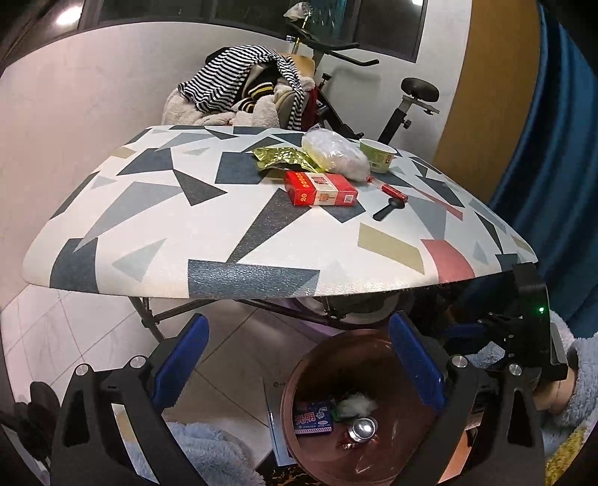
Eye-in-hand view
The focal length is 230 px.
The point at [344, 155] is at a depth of 33 cm.
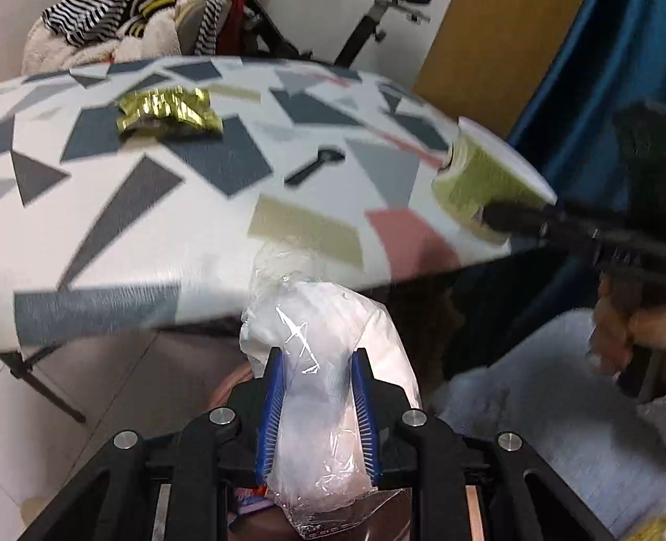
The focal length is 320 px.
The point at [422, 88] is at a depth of 73 cm.
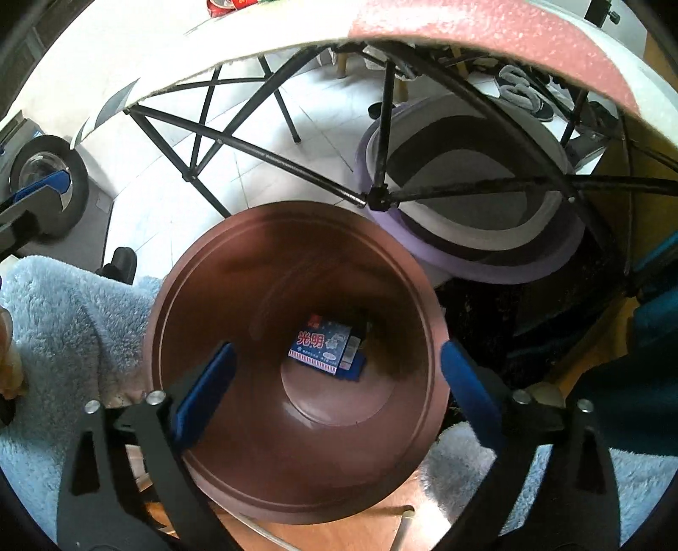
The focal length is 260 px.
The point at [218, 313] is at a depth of 28 cm.
